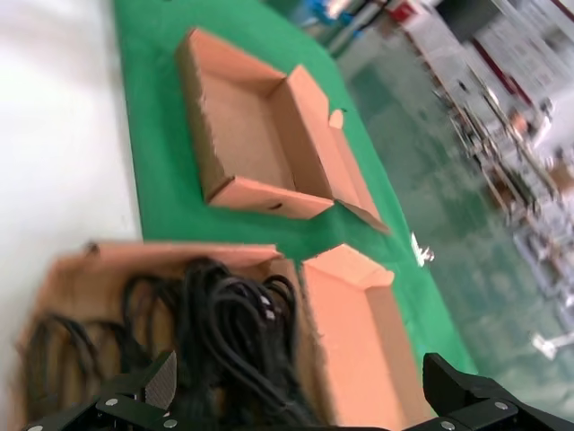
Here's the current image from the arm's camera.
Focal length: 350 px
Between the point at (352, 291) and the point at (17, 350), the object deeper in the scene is the point at (352, 291).
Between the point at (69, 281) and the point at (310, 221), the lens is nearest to the point at (69, 281).
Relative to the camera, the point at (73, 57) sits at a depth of 38.6 centimetres.
